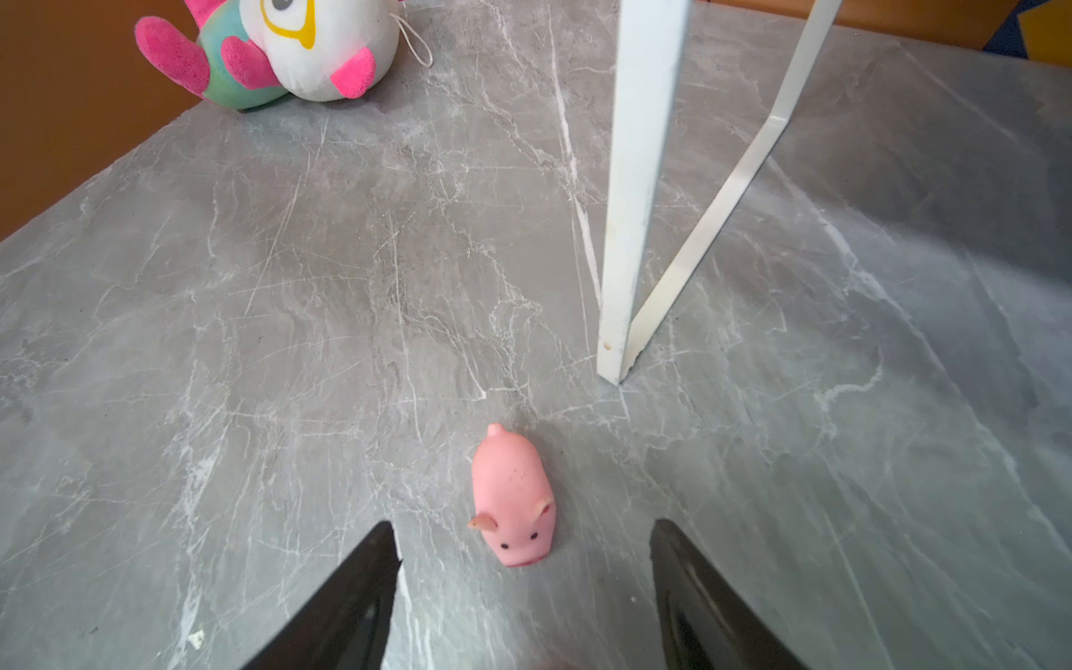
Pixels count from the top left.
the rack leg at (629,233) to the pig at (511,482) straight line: 9.6 cm.
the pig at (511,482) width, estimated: 3.2 cm.
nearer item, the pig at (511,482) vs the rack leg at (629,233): The rack leg.
